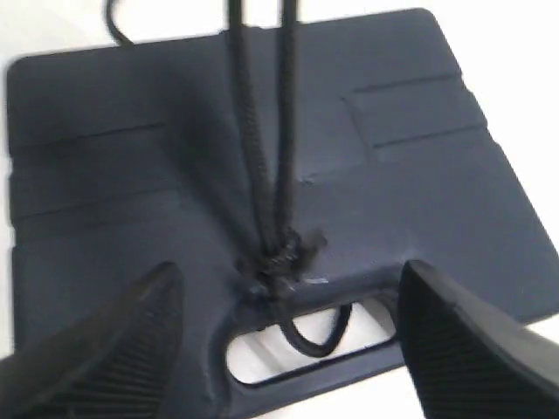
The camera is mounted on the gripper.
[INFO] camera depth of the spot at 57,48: 11.8 in
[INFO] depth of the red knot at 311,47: not in frame
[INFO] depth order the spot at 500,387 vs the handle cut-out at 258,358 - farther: the handle cut-out at 258,358
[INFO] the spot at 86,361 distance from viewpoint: 2.6 in
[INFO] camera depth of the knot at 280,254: 8.3 in
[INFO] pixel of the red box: red box not found
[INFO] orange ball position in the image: not in view
